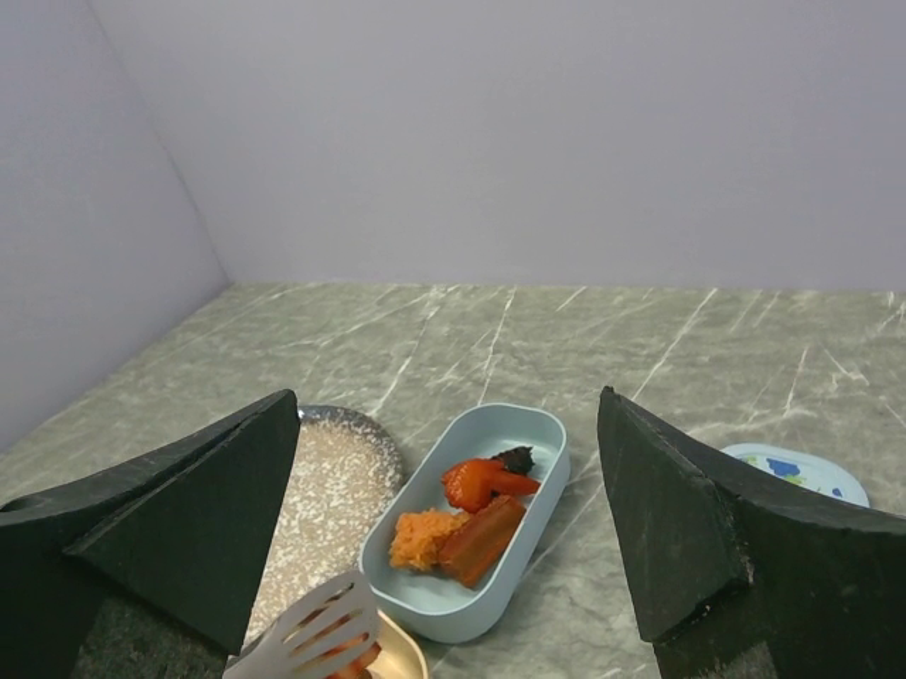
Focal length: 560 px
distance camera to the speckled plate at pixel (x=803, y=470) = 395 millimeters
the speckled plate at pixel (x=803, y=470) left or right of hand = right
